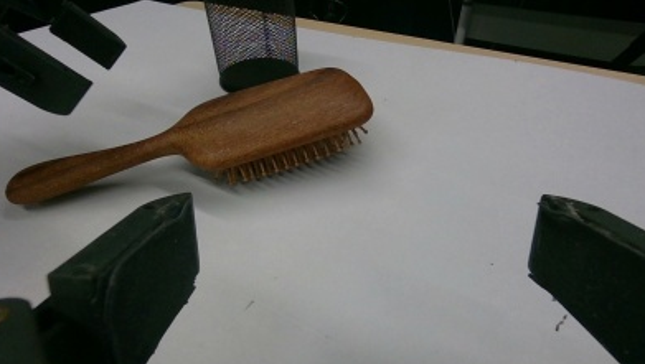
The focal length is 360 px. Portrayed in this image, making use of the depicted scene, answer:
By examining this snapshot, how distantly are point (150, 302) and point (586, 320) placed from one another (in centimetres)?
8.8

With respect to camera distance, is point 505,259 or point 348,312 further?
point 505,259

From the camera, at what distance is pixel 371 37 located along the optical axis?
527 millimetres

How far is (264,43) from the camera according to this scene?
1.038 ft

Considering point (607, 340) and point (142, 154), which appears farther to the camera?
point (142, 154)

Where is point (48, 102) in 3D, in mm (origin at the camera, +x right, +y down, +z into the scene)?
(-142, -41, 188)

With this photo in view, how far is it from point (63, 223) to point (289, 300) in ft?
0.51

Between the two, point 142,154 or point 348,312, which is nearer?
point 348,312

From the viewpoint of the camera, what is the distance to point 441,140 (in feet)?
0.93

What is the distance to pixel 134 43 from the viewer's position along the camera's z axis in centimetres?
46.1

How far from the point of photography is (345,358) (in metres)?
0.16

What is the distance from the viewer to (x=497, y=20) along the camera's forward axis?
1.50m

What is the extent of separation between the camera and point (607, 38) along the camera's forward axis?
4.393 feet

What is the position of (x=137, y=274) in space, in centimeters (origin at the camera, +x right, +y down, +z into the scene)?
(-3.3, 1.6, 6.4)

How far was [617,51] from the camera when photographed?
1.35 metres

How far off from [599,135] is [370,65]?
8.89 inches

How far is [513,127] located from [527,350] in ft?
0.64

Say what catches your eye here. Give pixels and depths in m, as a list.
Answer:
- hairbrush (231,130): 0.228 m
